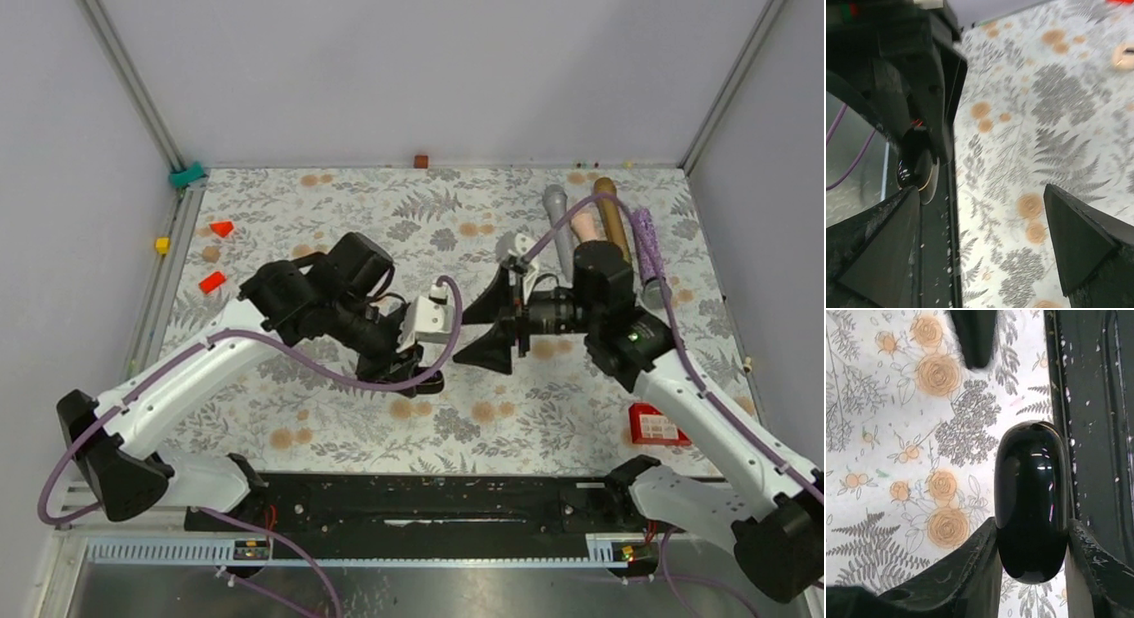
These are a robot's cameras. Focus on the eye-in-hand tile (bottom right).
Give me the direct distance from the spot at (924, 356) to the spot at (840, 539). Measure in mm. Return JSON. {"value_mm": 190}
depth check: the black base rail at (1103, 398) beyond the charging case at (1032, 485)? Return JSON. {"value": true}
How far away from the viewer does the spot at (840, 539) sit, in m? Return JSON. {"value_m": 0.368}
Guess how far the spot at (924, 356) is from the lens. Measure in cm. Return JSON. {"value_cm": 37.0}
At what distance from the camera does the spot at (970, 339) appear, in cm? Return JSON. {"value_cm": 8.6}
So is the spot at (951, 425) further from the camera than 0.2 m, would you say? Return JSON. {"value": true}
